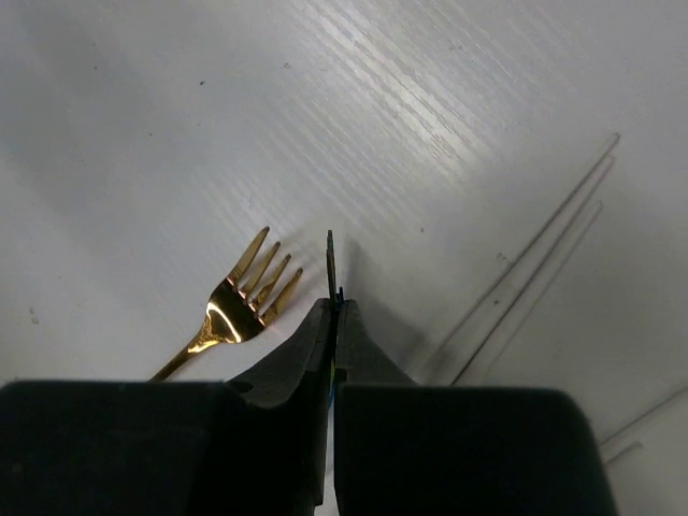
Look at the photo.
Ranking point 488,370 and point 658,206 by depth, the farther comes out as point 488,370.
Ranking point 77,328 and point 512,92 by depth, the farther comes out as point 77,328.
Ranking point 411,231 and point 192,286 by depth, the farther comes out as point 192,286.
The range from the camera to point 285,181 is 16.3 centimeters.
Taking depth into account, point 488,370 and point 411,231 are 5.7 centimeters apart.
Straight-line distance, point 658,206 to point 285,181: 12.6 centimeters.
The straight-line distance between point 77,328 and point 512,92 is 21.8 centimeters.
